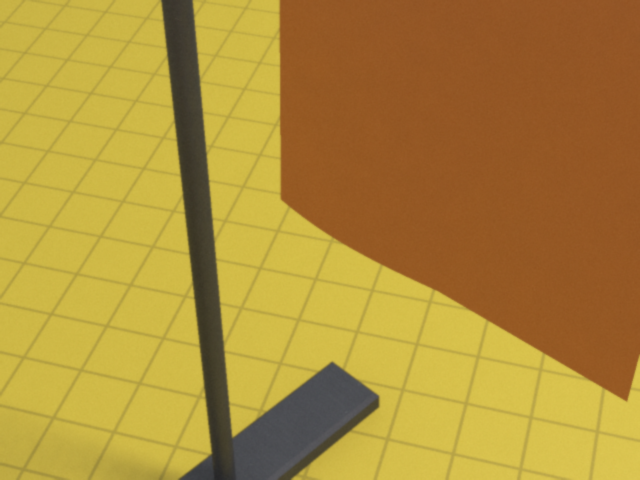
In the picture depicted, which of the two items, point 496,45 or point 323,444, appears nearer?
point 496,45

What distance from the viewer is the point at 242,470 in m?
0.500

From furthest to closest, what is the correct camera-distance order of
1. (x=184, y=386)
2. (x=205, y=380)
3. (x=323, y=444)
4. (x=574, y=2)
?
(x=184, y=386)
(x=323, y=444)
(x=205, y=380)
(x=574, y=2)

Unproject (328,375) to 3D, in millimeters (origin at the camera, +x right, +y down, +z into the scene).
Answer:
(4, 62, 539)

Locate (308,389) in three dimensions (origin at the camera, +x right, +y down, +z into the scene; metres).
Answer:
(-0.005, 0.068, 0.533)

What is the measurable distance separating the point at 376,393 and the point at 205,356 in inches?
5.12

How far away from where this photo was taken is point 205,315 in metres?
0.425

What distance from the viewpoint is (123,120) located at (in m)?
0.705

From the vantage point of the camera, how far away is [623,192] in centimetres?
24.3

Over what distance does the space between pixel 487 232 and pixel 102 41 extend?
538 millimetres

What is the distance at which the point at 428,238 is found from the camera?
0.293m

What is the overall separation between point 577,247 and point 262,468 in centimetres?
27.1

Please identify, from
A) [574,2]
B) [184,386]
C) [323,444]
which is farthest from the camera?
[184,386]

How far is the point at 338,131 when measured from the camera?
29.4cm

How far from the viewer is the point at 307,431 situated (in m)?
0.516

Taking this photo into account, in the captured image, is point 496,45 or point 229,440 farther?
point 229,440

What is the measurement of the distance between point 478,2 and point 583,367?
91mm

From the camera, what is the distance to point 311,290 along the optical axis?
1.959 feet

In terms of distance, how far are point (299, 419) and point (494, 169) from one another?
27.6 cm

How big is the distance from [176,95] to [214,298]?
0.089 metres

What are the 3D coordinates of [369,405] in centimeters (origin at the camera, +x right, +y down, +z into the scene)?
(2.2, 7.4, 53.0)

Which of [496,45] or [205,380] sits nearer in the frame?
[496,45]

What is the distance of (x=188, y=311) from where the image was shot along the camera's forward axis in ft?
1.925
